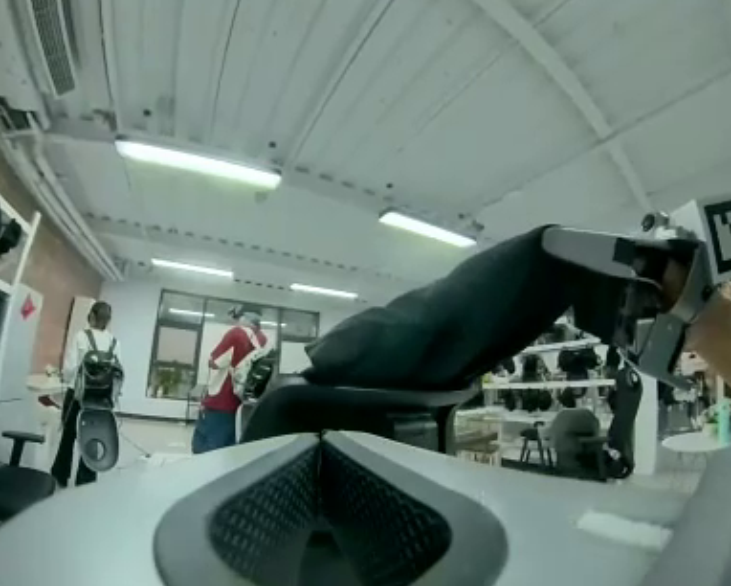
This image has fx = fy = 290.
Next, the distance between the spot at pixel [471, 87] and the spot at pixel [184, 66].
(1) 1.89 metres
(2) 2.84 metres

(1) 1.89 metres

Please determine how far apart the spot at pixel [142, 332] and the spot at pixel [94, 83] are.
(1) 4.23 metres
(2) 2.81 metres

(1) 4.23 metres

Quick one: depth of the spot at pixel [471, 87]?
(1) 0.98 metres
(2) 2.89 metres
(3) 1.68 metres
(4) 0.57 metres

(3) 1.68 metres

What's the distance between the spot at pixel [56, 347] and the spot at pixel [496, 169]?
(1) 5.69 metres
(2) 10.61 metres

(1) 5.69 metres

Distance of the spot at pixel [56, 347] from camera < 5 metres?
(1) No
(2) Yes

(2) Yes

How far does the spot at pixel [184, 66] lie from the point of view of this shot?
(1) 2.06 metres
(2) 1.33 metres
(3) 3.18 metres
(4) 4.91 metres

(2) 1.33 metres

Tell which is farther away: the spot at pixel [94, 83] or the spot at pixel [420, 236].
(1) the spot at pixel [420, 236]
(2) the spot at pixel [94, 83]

(1) the spot at pixel [420, 236]

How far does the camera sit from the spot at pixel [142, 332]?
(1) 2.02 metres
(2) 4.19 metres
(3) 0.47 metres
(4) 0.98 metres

(2) 4.19 metres

